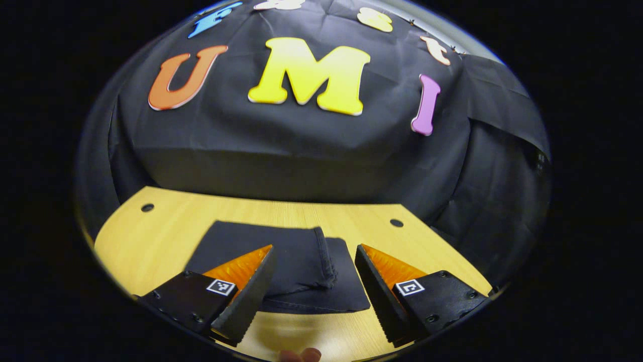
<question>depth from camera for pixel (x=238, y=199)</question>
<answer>About 463 millimeters.</answer>
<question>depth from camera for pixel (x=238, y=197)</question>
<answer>About 472 millimeters.</answer>
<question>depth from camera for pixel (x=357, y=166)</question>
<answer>About 524 millimeters.</answer>
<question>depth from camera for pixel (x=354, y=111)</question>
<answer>About 441 millimeters.</answer>
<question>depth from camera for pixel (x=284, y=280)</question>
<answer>About 224 millimeters.</answer>
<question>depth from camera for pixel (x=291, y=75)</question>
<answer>About 354 millimeters.</answer>
